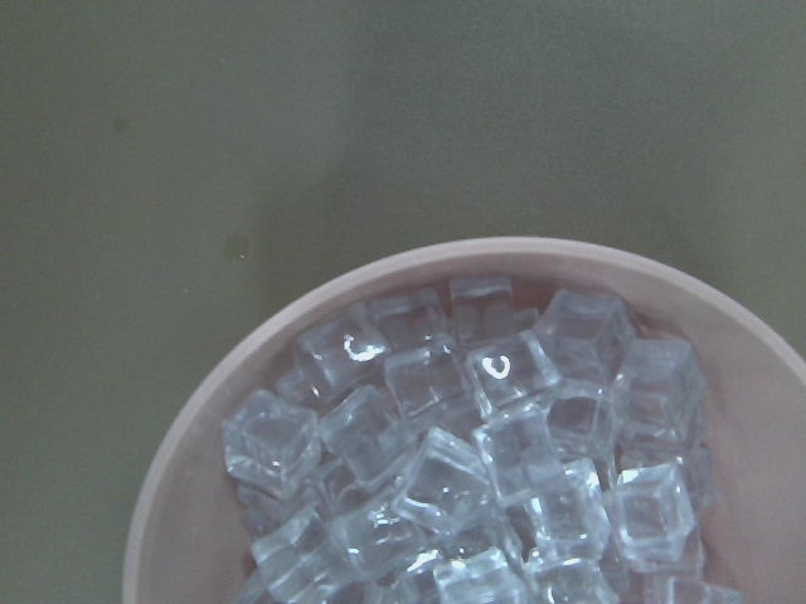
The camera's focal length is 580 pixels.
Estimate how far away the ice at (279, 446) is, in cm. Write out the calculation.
Actual size ~ 3.1 cm
Edges: (224, 422), (315, 463)
Size in pixels = sqrt((315 - 224)**2 + (463 - 422)**2) = 100 px
Distance = focal length * actual size / size in pixels = 580 * 3.1 / 100 = 18.0 cm
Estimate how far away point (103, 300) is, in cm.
24.0
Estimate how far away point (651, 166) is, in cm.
23.4
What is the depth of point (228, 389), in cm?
15.8
